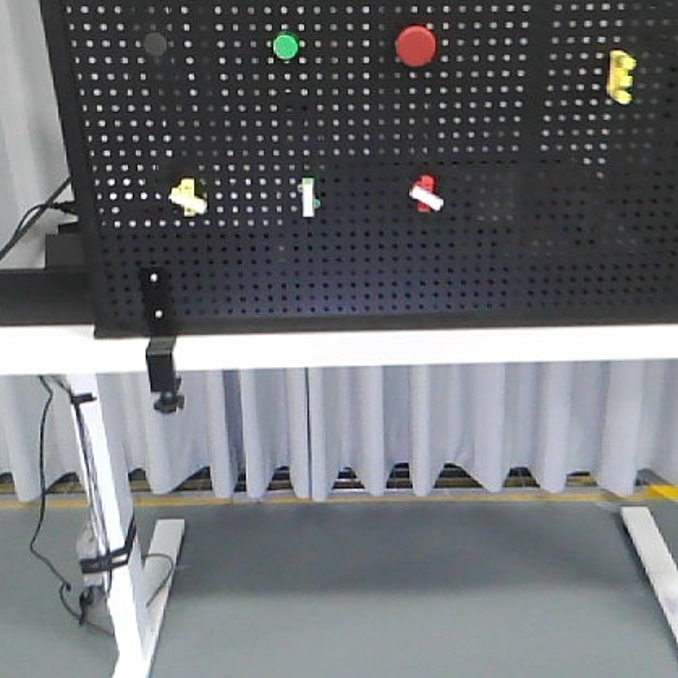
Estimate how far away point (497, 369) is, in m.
1.76
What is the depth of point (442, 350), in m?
0.93
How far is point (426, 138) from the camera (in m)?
0.84
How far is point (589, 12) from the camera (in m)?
0.80
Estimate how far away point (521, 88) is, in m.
0.82
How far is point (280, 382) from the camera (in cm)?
183.6
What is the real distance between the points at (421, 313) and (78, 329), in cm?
41.1
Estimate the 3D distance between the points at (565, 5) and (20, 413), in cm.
152.8
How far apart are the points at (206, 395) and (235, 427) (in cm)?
10.2
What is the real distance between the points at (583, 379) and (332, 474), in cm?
62.6
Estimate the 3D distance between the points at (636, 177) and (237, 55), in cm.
44.8
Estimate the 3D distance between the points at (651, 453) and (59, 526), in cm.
143.5
